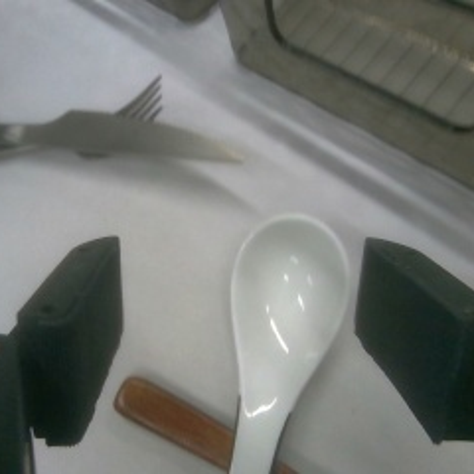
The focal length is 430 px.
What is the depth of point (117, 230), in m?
0.20
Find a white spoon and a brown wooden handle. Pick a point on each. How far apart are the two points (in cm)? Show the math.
White spoon: pixel (289, 281), depth ~ 15.9 cm
Brown wooden handle: pixel (147, 403), depth ~ 16.2 cm
Offset in the image plane ~ 7.1 cm
Depth offset = 16.2 - 15.9 = 0.3 cm
Straight-line distance = sqrt(offset in the image plane**2 + depth offset**2) = sqrt(7.1**2 + 0.3**2) = 7.1 cm
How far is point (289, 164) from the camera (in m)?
0.19
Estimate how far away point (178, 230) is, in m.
0.19
